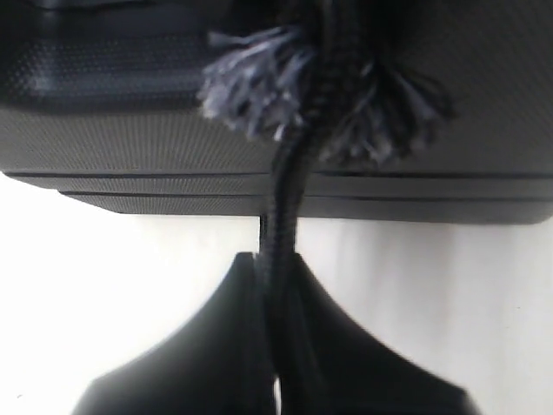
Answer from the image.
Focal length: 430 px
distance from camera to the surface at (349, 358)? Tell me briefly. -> The depth of the surface at (349, 358) is 6.7 cm.
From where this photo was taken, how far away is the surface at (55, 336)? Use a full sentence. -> From the viewpoint of this photo, the surface at (55, 336) is 33.7 cm away.
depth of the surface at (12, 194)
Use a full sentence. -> Seen from the camera, the surface at (12, 194) lies at a depth of 37.1 cm.
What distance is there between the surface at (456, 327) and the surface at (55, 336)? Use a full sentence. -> A straight line from the surface at (456, 327) to the surface at (55, 336) would be 28.9 cm long.
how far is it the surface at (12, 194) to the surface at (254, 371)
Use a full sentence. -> Going straight from the surface at (12, 194) to the surface at (254, 371) covers 38.3 cm.
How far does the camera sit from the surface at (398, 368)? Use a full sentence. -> Measured from the camera, the surface at (398, 368) is 6.4 cm away.
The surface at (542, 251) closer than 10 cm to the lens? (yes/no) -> No
